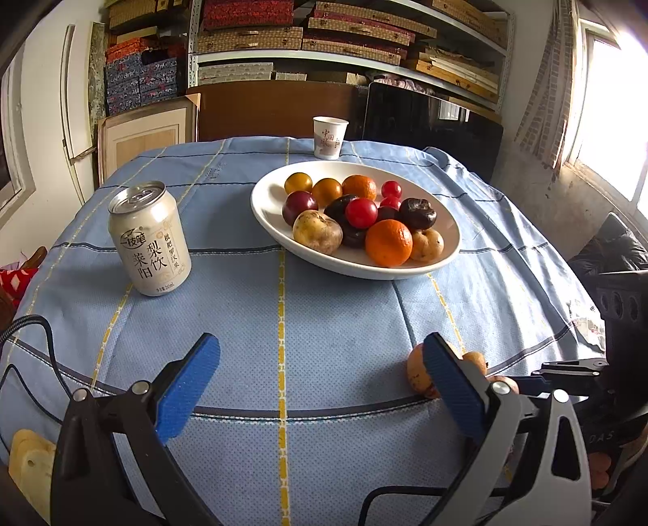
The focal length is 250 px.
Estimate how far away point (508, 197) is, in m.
1.30
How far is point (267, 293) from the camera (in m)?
0.22
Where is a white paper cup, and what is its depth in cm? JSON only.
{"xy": [329, 130], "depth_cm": 44.4}
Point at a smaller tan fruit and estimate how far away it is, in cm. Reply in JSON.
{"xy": [316, 231], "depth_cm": 21.6}
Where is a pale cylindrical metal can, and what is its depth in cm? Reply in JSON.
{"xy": [145, 227], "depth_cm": 15.0}
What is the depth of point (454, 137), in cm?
117.8
